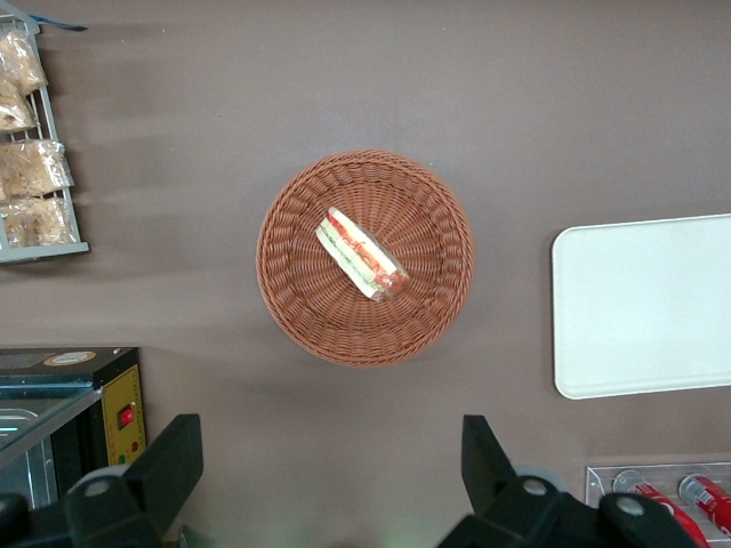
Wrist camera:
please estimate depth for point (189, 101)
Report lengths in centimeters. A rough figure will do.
58 cm.
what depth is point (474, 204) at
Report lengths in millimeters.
616 mm.
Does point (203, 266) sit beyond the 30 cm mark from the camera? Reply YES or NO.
YES.
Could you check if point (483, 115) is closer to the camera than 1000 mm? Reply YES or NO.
YES.
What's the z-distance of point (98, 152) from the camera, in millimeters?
589 mm.
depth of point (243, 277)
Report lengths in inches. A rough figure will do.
25 in.
